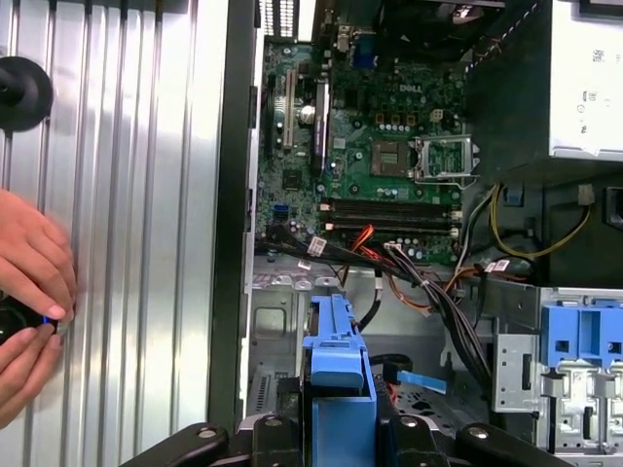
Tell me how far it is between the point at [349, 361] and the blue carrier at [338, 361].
Roughly 4 mm
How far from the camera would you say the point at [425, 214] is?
Roughly 437 mm
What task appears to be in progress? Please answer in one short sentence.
A desktop computer appears to be undergoing disassembly or assembly.
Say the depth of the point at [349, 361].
Roughly 123 mm
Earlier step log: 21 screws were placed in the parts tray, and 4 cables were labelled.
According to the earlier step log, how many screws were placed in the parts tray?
21 screws
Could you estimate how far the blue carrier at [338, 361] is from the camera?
Roughly 124 mm
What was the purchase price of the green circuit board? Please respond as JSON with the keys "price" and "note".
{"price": null, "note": "The purchase price cannot be determined from the photo."}
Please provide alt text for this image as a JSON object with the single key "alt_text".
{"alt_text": "Overhead view of an open desktop computer with a green circuit board, bundled cables and blue plastic parts, beside a ridged metallic surface where a person's hands are visible."}
